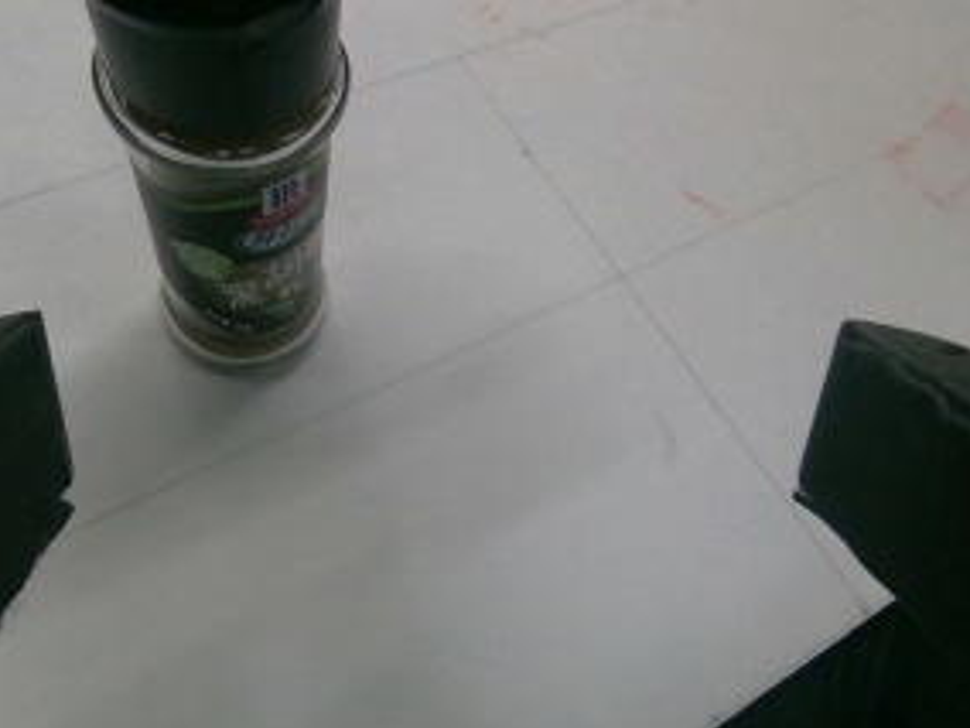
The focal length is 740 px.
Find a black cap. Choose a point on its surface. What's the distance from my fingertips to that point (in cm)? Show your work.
Where the fingertips would meet: at (422, 378), depth ~ 10.8 cm
Black cap: at (220, 66), depth ~ 10.1 cm
Forward = object depth - fingertip depth = 10.1 - 10.8 = -0.7 cm
Right of the fingertips ~ -2.8 cm
Down from the fingertips ~ -4.3 cm
Straight-line distance = sqrt(forward**2 + right**2 + down**2) = sqrt((-0.7)**2 + (-2.8)**2 + (-4.3)**2) = 5.2 cm
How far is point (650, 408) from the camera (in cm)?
19.6
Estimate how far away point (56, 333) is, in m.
0.18
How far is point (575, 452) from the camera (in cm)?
18.8
